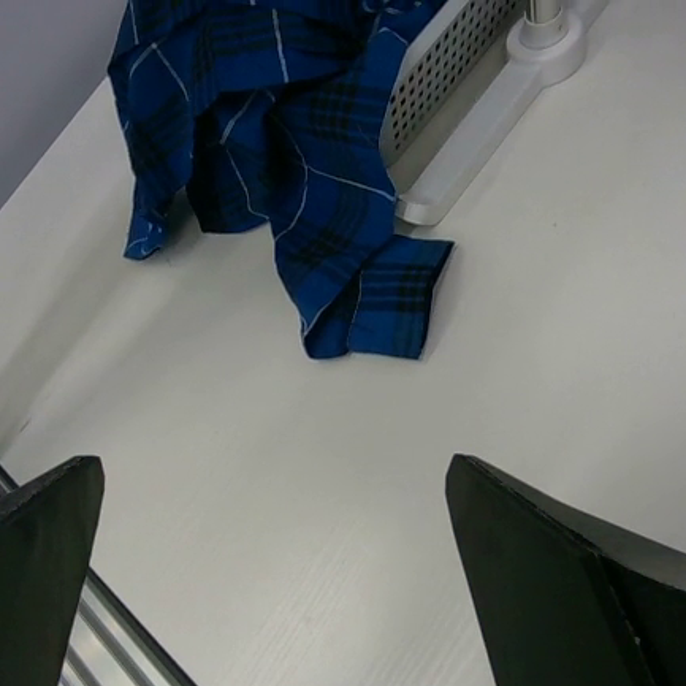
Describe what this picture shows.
A blue plaid cloth lies crumpled on a white surface beside a white object with a perforated side, with two dark gripper fingers in the foreground.
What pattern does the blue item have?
Plaid, with dark bands and pale lines
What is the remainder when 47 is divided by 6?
The remainder is 5.
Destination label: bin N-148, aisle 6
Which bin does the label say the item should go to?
Bin N-148
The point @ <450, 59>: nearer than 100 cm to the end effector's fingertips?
Yep
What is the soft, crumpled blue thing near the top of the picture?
It is a piece of cloth.
